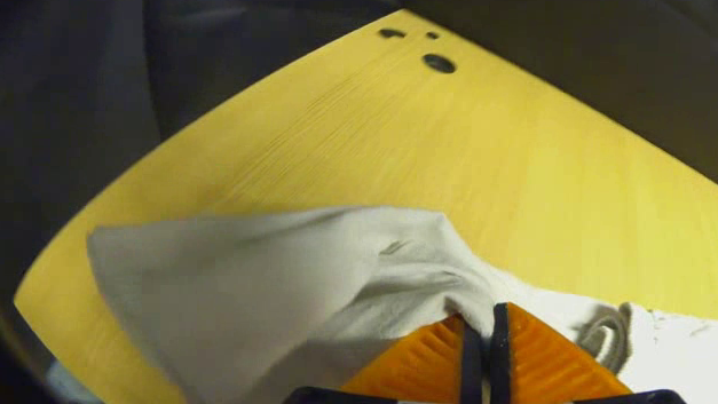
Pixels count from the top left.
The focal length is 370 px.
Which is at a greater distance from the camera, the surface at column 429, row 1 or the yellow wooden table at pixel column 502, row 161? Probably the surface at column 429, row 1.
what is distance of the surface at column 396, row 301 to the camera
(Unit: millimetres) Roughly 144 millimetres from the viewpoint.
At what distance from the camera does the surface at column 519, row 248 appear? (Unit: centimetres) It's about 31.2 centimetres away.
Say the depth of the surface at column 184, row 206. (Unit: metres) Roughly 0.283 metres.
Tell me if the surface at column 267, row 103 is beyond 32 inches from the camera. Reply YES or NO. NO.
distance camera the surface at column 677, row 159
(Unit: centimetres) Close to 45.4 centimetres.
